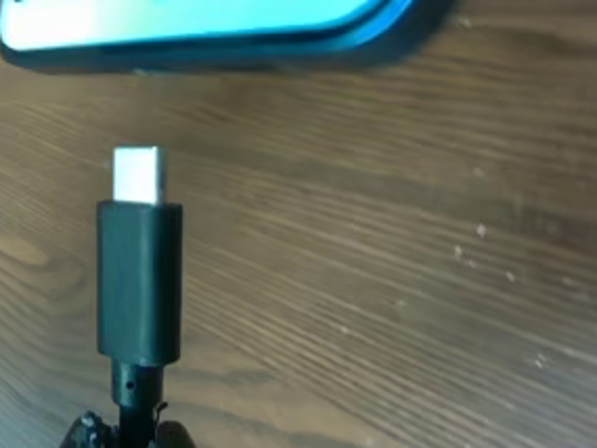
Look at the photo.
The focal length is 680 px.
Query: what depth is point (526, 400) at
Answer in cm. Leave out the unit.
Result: 23.4
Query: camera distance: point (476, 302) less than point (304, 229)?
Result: Yes
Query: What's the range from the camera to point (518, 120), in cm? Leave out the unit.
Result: 26.6
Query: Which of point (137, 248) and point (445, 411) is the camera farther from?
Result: point (445, 411)
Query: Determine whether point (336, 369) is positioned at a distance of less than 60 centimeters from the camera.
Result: Yes
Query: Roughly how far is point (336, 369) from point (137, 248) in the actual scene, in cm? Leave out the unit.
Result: 19.8
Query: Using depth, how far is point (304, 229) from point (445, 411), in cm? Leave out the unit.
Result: 9.6
